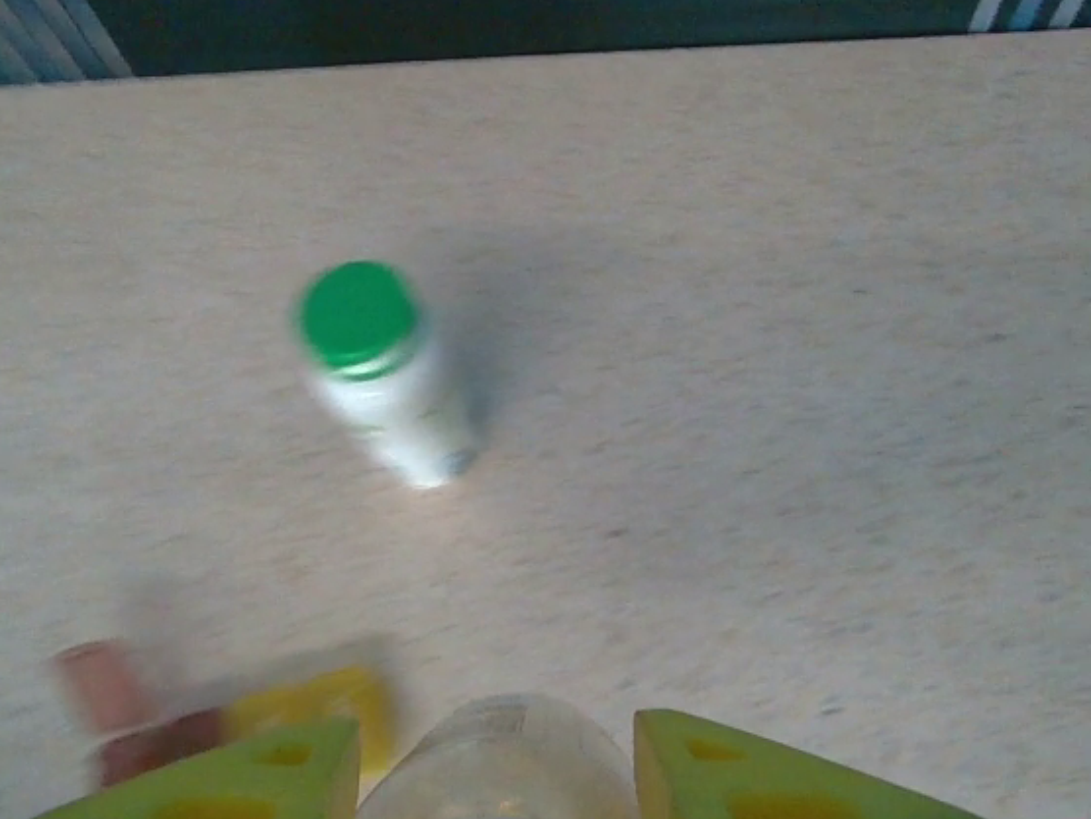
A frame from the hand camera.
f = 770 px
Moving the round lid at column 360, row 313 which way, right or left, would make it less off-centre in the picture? right
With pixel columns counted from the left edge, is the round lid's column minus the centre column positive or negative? negative
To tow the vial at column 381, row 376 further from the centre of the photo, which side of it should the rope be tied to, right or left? left
